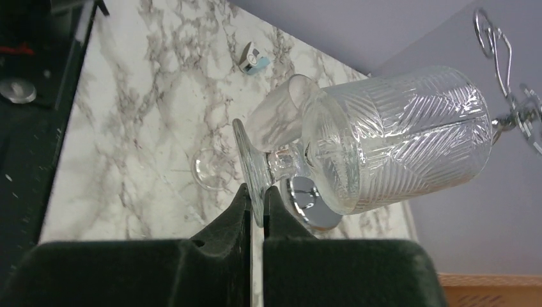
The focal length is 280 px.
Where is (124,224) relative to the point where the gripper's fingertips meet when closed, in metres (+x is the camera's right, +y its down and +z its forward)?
(-0.167, 0.062, 0.171)

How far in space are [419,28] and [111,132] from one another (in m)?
0.79

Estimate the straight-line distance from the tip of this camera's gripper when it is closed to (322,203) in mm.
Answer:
369

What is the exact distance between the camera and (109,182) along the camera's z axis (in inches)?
12.88

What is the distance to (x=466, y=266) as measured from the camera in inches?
23.66

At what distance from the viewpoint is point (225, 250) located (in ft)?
0.21

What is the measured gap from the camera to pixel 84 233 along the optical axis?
295mm

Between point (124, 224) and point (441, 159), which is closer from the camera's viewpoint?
point (441, 159)

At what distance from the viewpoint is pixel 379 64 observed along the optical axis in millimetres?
866

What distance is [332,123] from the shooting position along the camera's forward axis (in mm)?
126

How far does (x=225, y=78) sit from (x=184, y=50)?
0.08 meters

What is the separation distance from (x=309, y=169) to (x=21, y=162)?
0.31 metres

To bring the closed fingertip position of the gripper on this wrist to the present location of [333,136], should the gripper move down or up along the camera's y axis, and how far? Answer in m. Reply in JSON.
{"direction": "up", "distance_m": 0.027}

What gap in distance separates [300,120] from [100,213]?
0.28 meters

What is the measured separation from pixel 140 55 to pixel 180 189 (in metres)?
0.21

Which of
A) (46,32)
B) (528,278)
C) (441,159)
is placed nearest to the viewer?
(441,159)

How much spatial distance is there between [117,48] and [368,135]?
408 millimetres

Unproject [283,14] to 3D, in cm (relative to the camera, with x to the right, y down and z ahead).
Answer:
(2.6, -34.1, 67.0)

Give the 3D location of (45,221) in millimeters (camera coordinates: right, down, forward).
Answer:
(-231, 68, 279)

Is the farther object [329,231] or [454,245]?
[454,245]

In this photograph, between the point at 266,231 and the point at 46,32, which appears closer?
the point at 266,231

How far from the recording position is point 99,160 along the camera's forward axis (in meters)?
0.33

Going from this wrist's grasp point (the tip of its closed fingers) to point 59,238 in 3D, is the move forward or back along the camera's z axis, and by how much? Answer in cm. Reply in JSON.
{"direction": "forward", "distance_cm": 13.2}

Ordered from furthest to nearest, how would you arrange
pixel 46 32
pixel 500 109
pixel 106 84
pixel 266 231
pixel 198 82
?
1. pixel 500 109
2. pixel 198 82
3. pixel 106 84
4. pixel 46 32
5. pixel 266 231

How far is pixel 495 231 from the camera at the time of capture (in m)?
0.57

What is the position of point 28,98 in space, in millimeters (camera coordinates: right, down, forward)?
(-270, -62, 304)

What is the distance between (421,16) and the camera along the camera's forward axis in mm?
710
